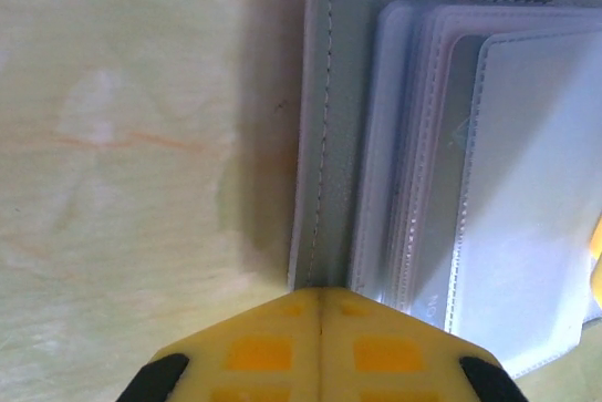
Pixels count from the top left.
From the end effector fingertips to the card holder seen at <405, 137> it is 3.7cm.
